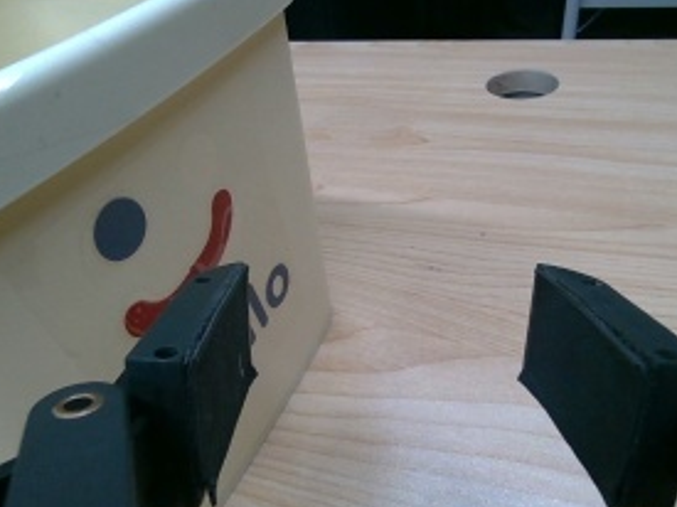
### What's the z-distance of the spot at pixel column 240, row 441 from the camera?
18.1 cm

### Find the real distance, not the image one, between the spot at pixel column 259, row 439 and the spot at pixel column 476, row 350.
9.0 cm

### If you measured from the camera, how much farther would the spot at pixel column 476, row 350 be than the spot at pixel column 446, row 488?
4.0 cm

### The spot at pixel column 491, row 331: how much farther than the spot at pixel column 338, row 505?
4.5 cm

### Checking: how far is the spot at pixel column 446, row 488 from the spot at pixel column 530, row 62?
34.3 cm

### Okay, the spot at pixel column 259, row 439 versus the spot at pixel column 530, row 62: which one's closer to the camera?
The spot at pixel column 259, row 439

